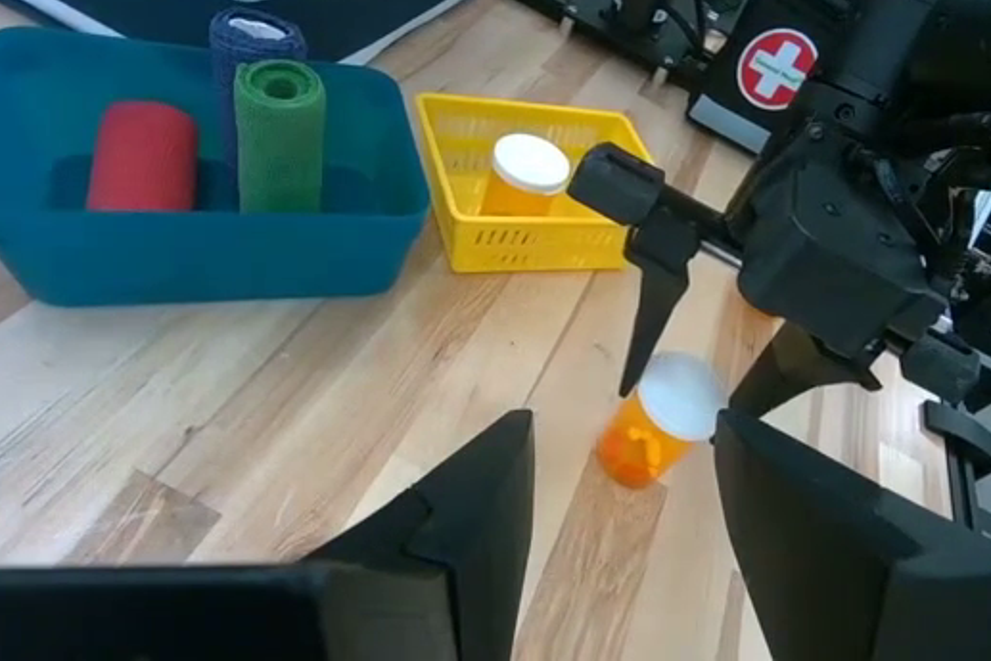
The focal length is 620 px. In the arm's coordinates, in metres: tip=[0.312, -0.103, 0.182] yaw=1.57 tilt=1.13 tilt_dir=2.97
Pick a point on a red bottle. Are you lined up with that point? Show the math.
Red bottle: at (146, 158)
Spot straight below the gripper: below the picture
Error right in the picture: about -0.184 m
Error up in the picture: about 0.205 m
Picture right, in the arm's axes = (cos(yaw), sin(yaw)) = (cos(1.57), sin(1.57)) = (0.001, 1.000)
Picture up, in the arm's axes = (-sin(yaw), cos(yaw)) = (-1.000, 0.001)
Move = error right * picture right + error up * picture up = -0.184 * (0.001, 1.000) + 0.205 * (-1.000, 0.001) = (-0.205, -0.184) m
Goal = tip + move = (0.312, -0.103) + (-0.205, -0.184) = (0.107, -0.287) m
Length of the move = sqrt((-0.205)^2 + (-0.184)^2) = 0.275 m
Lined up (within 0.02 m)? 0.275 >= 0.02, so no
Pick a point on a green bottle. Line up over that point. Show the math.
Green bottle: at (278, 135)
Spot straight below the gripper: below the picture
Error right in the picture: about -0.115 m
Error up in the picture: about 0.183 m
Picture right, in the arm's axes = (cos(yaw), sin(yaw)) = (cos(1.57), sin(1.57)) = (0.001, 1.000)
Picture up, in the arm's axes = (-sin(yaw), cos(yaw)) = (-1.000, 0.001)
Move = error right * picture right + error up * picture up = -0.115 * (0.001, 1.000) + 0.183 * (-1.000, 0.001) = (-0.183, -0.115) m
Goal = tip + move = (0.312, -0.103) + (-0.183, -0.115) = (0.129, -0.218) m
Length of the move = sqrt((-0.183)^2 + (-0.115)^2) = 0.216 m
Lined up before moving (within 0.02 m)? 0.216 >= 0.02, so no
